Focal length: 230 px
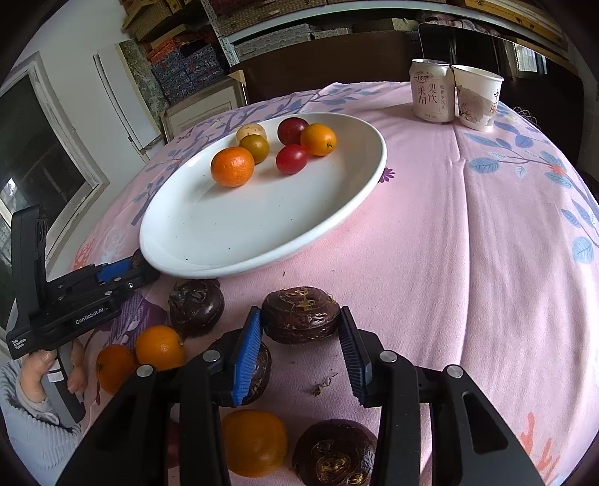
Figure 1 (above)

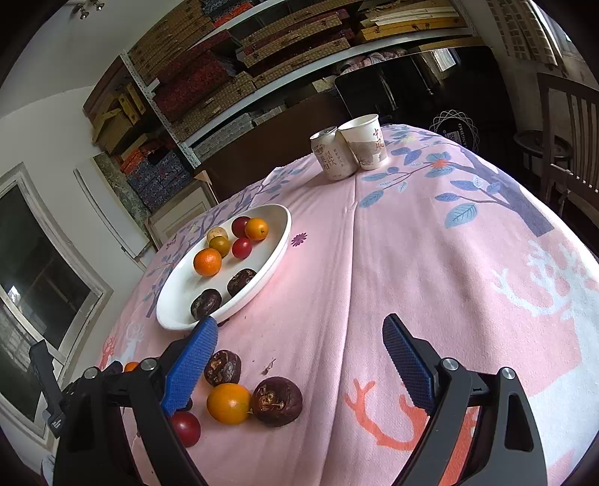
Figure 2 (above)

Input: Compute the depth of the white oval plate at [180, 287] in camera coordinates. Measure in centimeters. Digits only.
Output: 36.9
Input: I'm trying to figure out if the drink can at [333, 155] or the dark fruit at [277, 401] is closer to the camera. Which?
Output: dark fruit
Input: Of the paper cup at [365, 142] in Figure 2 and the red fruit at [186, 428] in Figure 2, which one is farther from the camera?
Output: paper cup
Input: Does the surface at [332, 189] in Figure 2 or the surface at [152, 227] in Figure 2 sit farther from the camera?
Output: surface at [152, 227] in Figure 2
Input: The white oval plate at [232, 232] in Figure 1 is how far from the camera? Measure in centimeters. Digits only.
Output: 19.3
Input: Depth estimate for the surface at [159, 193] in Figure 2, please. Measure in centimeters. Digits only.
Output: 139.4
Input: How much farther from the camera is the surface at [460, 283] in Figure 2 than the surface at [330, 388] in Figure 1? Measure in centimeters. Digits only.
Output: 4.0
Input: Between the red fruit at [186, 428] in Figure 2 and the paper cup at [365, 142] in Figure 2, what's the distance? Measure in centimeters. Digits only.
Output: 43.3
